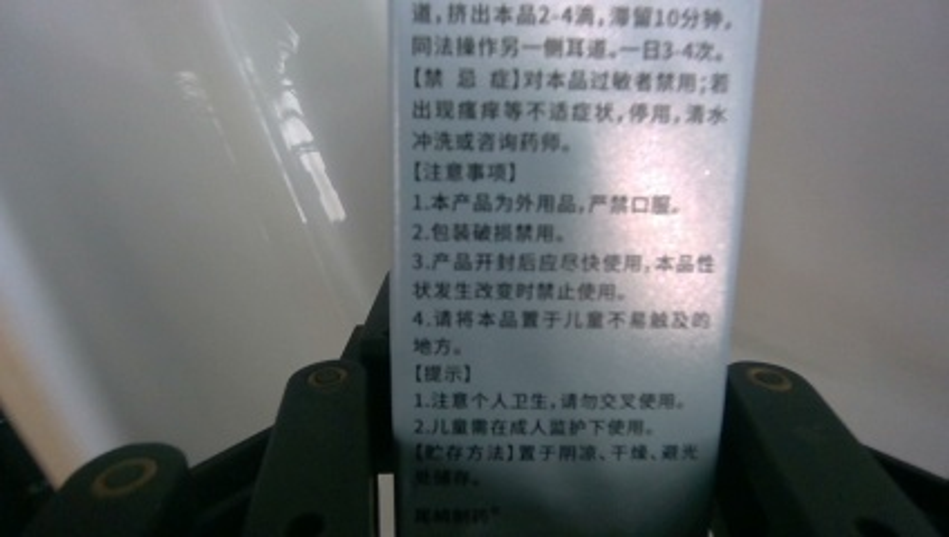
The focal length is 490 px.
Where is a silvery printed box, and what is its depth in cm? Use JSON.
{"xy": [574, 104], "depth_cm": 6.0}
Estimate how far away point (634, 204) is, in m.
0.062
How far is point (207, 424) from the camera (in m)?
0.216
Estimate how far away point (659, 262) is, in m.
0.063
